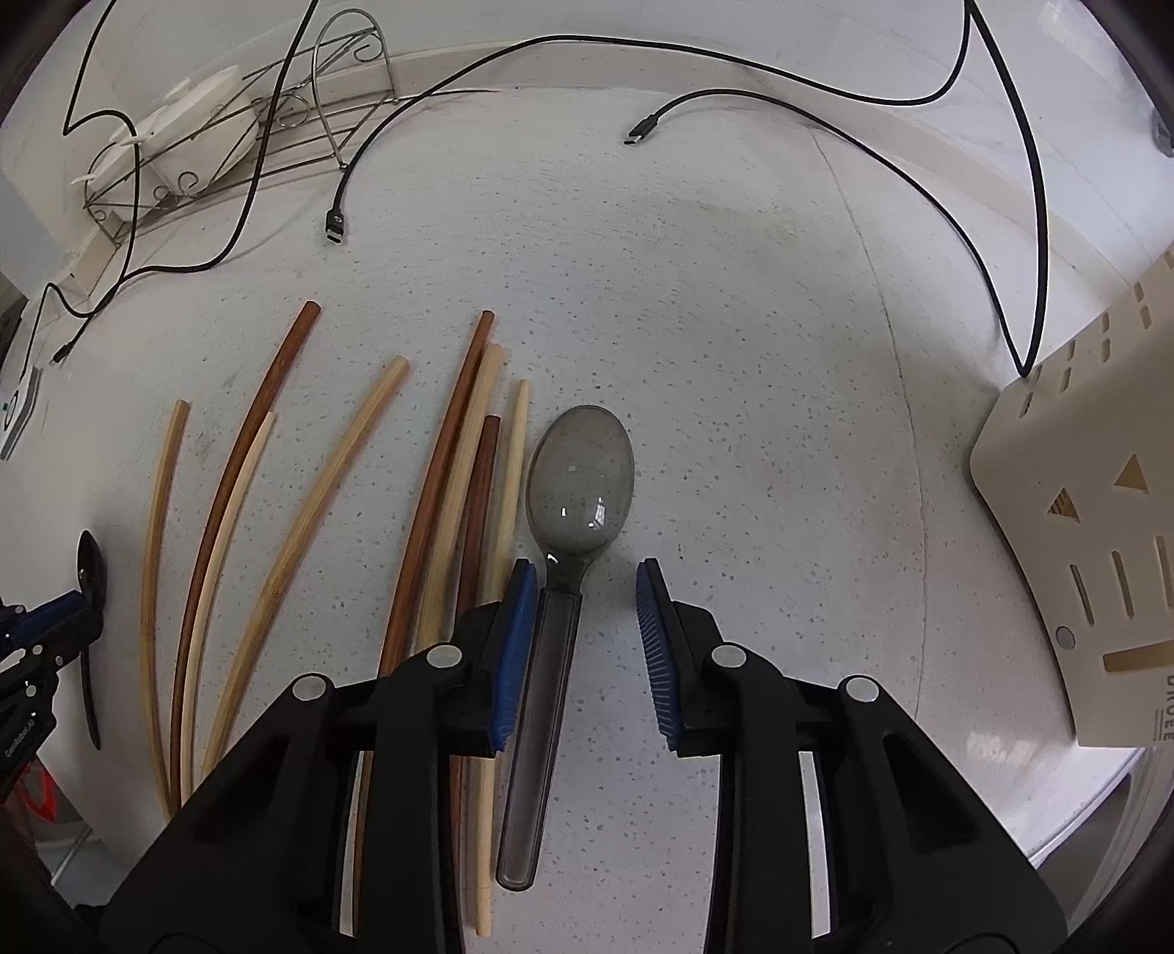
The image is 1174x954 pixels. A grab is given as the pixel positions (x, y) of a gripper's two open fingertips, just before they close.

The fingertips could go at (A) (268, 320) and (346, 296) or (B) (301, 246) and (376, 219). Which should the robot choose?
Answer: B

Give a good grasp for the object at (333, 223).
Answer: [[302, 239], [374, 205]]

